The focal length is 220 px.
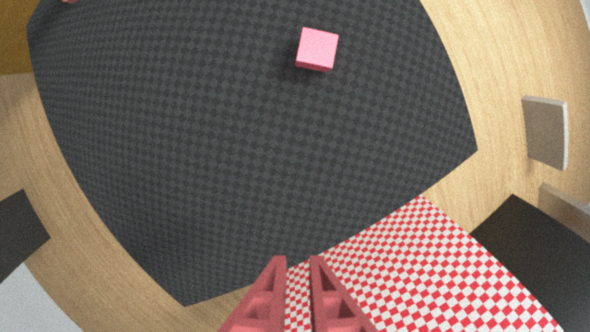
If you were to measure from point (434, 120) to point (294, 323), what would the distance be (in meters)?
0.581

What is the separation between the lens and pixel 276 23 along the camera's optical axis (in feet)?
0.675

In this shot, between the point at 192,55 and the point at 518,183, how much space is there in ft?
6.428

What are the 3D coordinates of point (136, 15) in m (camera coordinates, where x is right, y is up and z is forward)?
(-0.205, 0.195, 0.186)

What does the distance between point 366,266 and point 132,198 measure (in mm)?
575

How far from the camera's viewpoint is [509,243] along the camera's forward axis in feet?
2.660

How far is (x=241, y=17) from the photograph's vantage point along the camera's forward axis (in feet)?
0.660

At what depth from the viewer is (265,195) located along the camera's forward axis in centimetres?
26.4

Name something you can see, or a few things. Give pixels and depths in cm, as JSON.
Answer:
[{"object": "block", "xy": [316, 50], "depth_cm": 18.6}]

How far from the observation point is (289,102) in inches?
9.18

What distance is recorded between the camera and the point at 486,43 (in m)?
0.750

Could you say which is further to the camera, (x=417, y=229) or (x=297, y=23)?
(x=417, y=229)

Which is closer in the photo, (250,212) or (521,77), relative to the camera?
(250,212)

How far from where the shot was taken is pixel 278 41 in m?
0.212

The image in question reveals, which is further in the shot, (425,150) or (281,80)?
(425,150)

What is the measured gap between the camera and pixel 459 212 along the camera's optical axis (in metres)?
1.041

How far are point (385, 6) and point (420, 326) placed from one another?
54.8 centimetres

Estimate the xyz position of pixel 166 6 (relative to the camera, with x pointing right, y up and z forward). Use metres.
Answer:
(-0.157, 0.195, 0.188)
